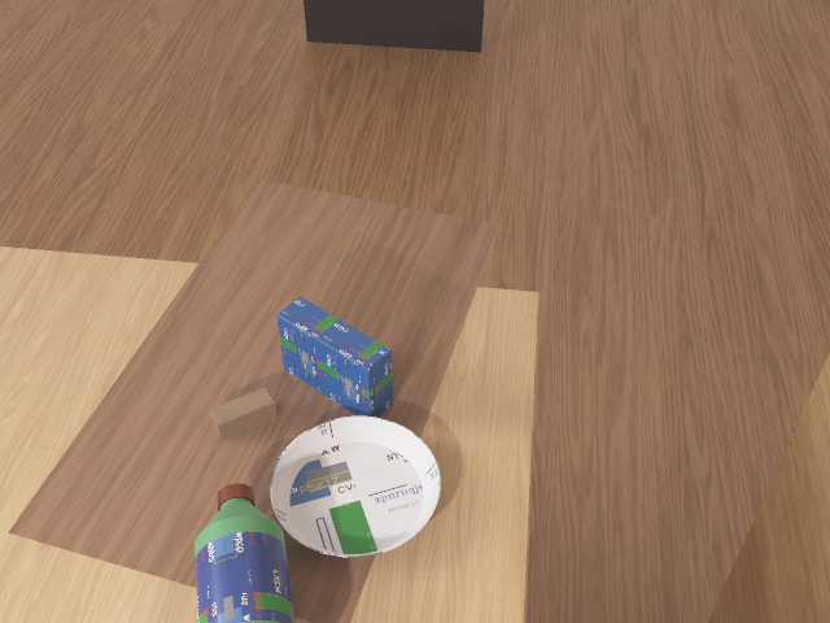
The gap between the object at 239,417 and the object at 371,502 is 4.5cm.
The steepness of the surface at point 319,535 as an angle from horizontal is 1°.
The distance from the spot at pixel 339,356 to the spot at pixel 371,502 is 13.1cm.
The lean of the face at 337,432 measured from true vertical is 34°.
